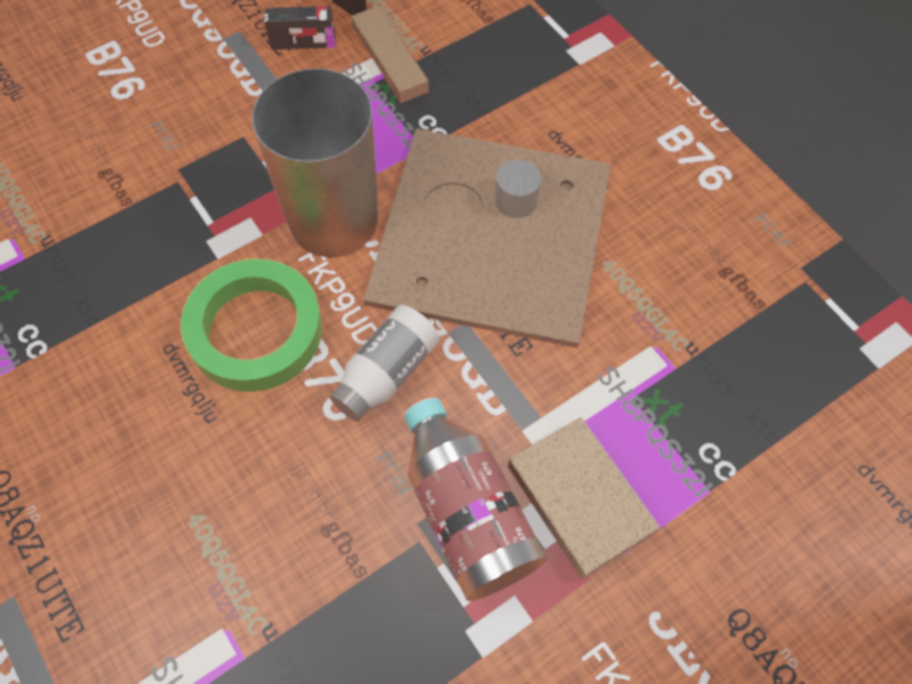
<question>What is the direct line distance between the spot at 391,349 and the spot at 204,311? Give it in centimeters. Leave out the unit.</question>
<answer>16.1</answer>
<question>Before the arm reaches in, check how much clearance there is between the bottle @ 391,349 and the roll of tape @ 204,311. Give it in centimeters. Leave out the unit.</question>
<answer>3.5</answer>
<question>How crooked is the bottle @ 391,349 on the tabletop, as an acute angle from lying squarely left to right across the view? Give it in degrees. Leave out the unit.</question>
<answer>53</answer>
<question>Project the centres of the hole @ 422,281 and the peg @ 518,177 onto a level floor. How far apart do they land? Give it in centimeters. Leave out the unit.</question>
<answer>11.7</answer>
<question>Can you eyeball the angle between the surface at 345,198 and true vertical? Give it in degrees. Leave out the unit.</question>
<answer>2</answer>
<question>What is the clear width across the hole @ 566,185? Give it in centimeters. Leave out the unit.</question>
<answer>1.2</answer>
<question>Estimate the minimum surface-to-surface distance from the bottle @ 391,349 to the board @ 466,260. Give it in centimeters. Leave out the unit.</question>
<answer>1.1</answer>
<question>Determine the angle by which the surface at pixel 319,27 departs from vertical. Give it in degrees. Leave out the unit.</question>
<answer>0</answer>
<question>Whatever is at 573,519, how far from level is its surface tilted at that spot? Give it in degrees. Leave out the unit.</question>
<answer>0</answer>
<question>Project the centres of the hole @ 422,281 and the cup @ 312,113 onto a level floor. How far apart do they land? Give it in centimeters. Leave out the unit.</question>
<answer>10.5</answer>
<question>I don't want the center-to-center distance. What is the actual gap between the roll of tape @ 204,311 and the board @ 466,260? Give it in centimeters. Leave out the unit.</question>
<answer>3.7</answer>
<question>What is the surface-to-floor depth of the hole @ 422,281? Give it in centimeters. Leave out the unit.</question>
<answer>0.6</answer>
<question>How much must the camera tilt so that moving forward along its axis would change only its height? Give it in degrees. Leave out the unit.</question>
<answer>26</answer>
